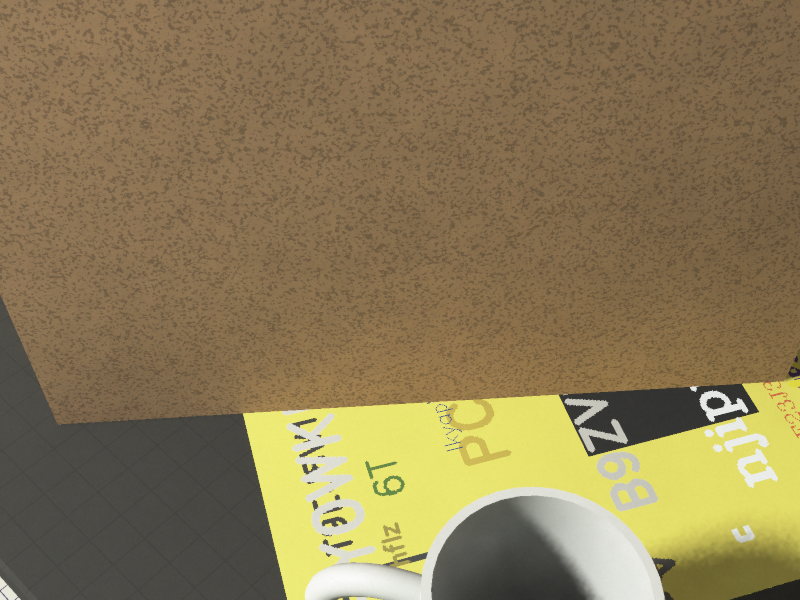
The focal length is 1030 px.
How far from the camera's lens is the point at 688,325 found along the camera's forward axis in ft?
1.30

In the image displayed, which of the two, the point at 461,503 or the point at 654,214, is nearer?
the point at 654,214

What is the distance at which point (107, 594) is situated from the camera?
0.37m

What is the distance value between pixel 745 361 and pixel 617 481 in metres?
0.07

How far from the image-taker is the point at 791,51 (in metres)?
0.30

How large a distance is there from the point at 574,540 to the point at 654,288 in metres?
0.11

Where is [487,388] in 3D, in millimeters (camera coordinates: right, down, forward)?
(36, 36, 419)

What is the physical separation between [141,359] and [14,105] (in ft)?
0.40

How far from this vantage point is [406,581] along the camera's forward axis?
299mm

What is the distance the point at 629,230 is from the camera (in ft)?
1.16

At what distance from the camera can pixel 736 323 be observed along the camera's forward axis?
0.40 meters

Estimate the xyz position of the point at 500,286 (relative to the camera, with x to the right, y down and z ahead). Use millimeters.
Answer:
(36, -5, 372)

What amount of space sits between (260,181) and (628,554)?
16.0 centimetres

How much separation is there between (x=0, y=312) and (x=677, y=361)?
292 mm

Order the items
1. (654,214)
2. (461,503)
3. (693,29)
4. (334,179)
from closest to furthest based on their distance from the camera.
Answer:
1. (693,29)
2. (334,179)
3. (654,214)
4. (461,503)

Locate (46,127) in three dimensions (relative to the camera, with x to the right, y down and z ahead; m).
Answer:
(-0.104, -0.051, 0.303)

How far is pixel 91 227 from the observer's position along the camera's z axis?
1.098 feet

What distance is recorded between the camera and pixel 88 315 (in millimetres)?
367

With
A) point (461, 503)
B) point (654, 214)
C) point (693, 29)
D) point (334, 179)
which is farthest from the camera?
point (461, 503)

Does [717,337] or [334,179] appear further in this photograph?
[717,337]

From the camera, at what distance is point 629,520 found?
388 mm

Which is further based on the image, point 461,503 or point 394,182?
point 461,503

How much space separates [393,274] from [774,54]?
5.60 inches
